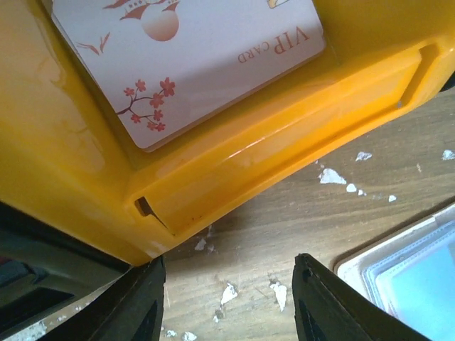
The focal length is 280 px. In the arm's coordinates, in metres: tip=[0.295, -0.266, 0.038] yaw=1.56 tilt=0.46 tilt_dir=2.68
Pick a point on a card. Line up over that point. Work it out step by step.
Card: at (169, 62)
Where the gripper would land: (215, 250)
Offset right in the picture ~ -0.018 m
Offset up in the picture ~ 0.074 m
Picture right, in the arm's axes = (cos(yaw), sin(yaw)) = (cos(1.56), sin(1.56)) = (0.011, 1.000)
Picture up, in the arm's axes = (-sin(yaw), cos(yaw)) = (-1.000, 0.011)
Move = offset right * picture right + offset up * picture up = -0.018 * (0.011, 1.000) + 0.074 * (-1.000, 0.011) = (-0.074, -0.017) m
New position = tip + move = (0.295, -0.266) + (-0.074, -0.017) = (0.221, -0.283) m
Distance to move = sqrt((-0.074)**2 + (-0.017)**2) = 0.076 m
Lined up before moving (within 0.02 m)? 0.076 >= 0.02, so no
